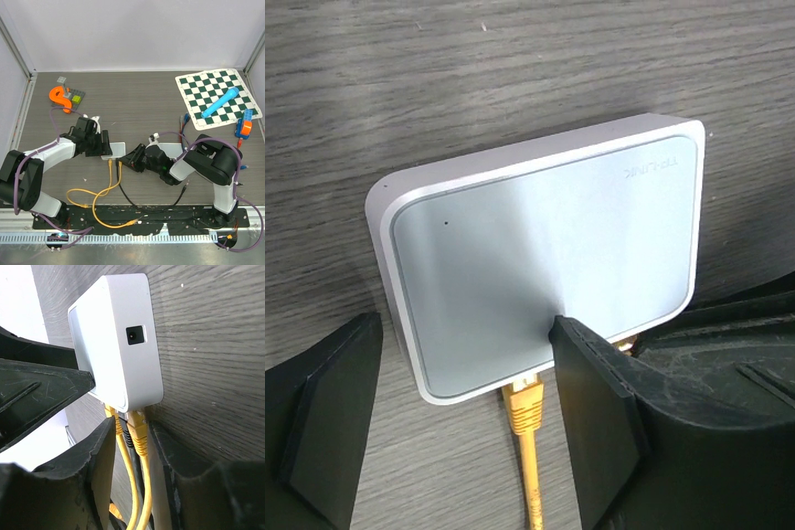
**The gripper tips — how far from the switch seen at [547, 265]? No need to be exact. Don't use digits.**
thirty-two millimetres

